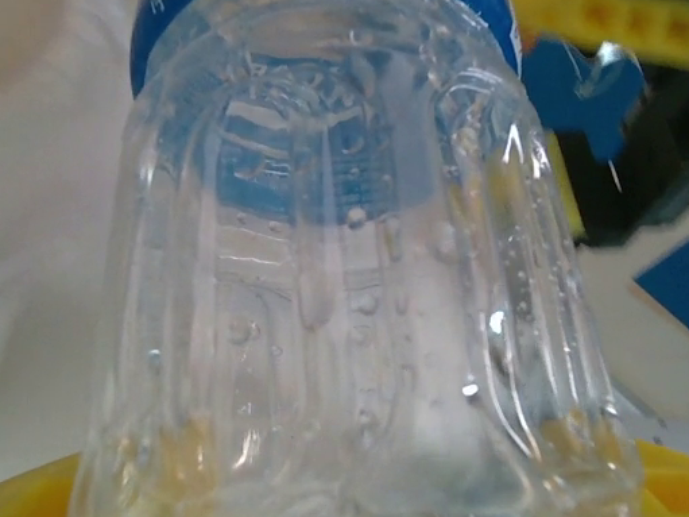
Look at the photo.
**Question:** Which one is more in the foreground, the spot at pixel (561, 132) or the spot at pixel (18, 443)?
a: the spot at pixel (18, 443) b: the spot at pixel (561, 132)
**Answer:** b

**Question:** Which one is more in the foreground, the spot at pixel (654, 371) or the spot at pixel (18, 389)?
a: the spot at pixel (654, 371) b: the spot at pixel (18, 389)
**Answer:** b

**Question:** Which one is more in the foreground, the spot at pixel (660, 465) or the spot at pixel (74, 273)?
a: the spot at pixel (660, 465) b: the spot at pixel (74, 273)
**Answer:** a

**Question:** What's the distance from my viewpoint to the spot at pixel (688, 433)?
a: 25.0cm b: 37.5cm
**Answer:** b

